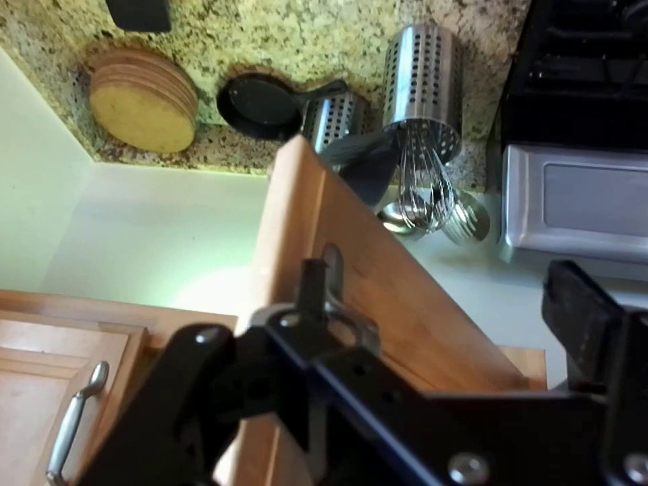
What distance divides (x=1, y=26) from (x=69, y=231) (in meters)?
0.36

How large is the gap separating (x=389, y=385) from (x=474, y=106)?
2.767ft

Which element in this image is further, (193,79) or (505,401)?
(193,79)

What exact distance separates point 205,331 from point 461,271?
0.76m

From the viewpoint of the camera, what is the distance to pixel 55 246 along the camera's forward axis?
0.93 m

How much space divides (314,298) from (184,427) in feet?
0.18

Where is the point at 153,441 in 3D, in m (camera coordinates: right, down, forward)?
(-0.028, 0.033, 0.083)

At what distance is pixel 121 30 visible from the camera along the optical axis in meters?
0.83

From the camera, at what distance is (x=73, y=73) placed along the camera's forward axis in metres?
0.90

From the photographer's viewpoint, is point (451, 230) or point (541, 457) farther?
point (451, 230)

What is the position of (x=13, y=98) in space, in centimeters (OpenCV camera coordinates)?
(-48.5, -22.6, 80.1)

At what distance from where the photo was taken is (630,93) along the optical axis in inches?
29.52

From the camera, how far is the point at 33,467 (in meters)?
0.44

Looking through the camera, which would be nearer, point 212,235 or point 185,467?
point 185,467

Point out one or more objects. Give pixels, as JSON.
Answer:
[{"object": "handle", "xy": [337, 270]}]

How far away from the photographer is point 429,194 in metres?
0.74

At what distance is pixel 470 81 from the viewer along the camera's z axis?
803 millimetres

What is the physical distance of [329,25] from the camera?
75.4 centimetres
